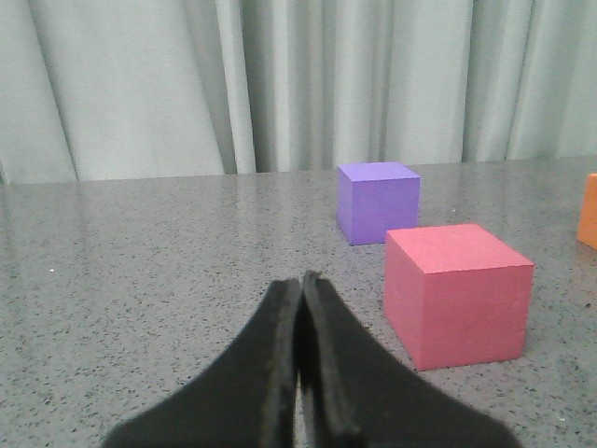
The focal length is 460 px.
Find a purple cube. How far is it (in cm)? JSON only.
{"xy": [378, 193], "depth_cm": 39.4}
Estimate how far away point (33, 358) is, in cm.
26.7
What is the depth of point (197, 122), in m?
0.624
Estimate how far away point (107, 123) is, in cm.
61.3
